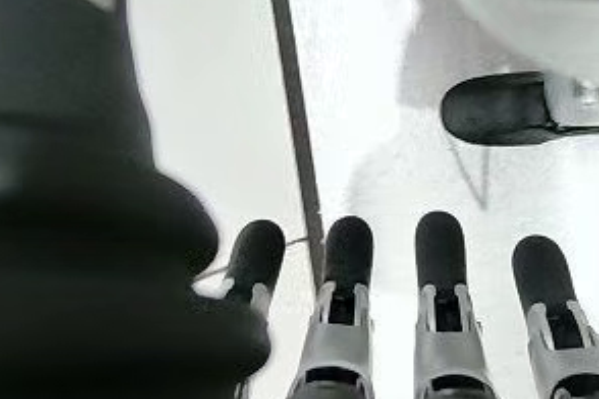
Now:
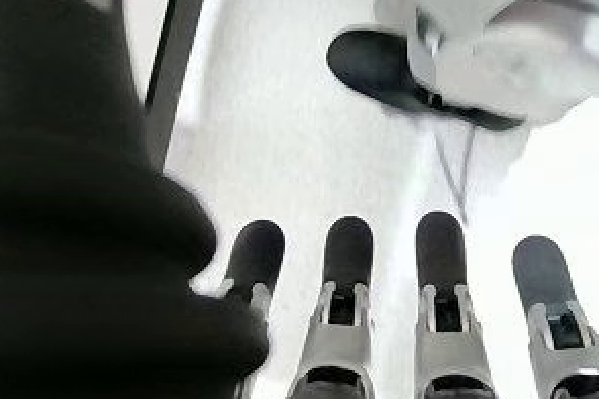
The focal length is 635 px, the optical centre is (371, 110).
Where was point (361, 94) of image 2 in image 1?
[481, 140]
